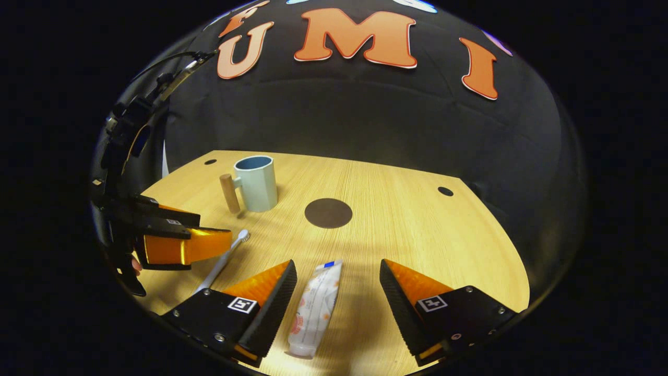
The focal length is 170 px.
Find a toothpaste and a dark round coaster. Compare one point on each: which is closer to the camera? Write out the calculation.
Toothpaste: at (313, 308), depth ≈ 13.0 cm
Dark round coaster: at (327, 212), depth ≈ 30.1 cm
Depths: 13.0 < 30.1
Answer: toothpaste
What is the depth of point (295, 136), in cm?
48.9
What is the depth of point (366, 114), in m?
0.408
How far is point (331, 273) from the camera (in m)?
0.170
